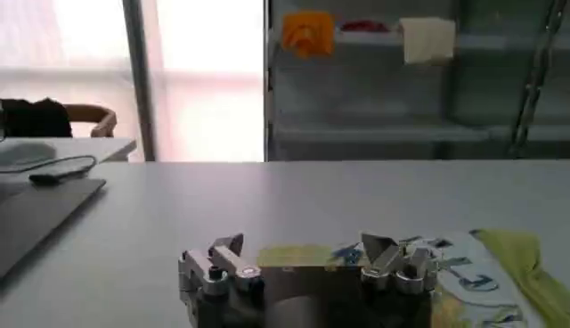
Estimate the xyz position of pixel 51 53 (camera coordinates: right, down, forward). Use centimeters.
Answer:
(-124.5, -60.2, 154.5)

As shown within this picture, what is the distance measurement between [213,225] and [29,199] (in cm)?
25.8

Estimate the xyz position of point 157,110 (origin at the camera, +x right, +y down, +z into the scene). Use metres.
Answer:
(-0.734, -0.323, 1.669)

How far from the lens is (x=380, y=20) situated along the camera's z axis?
55.35 inches

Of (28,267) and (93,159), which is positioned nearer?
(28,267)

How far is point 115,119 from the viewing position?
1398 mm

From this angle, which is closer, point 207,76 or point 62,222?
point 62,222

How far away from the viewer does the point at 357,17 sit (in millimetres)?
1398

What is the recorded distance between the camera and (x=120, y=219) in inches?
14.84

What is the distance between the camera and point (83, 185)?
44.3cm

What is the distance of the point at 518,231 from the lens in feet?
1.21

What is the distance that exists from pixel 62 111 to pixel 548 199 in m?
1.83

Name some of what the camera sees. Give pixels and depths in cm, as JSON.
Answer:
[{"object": "T-shirt", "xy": [503, 266], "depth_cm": 29.6}]

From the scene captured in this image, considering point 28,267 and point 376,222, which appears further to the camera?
point 376,222

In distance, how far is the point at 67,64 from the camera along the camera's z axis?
1.57 m

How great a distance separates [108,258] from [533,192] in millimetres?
627

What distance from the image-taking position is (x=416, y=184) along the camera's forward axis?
0.51m

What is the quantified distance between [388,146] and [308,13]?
32.90 inches
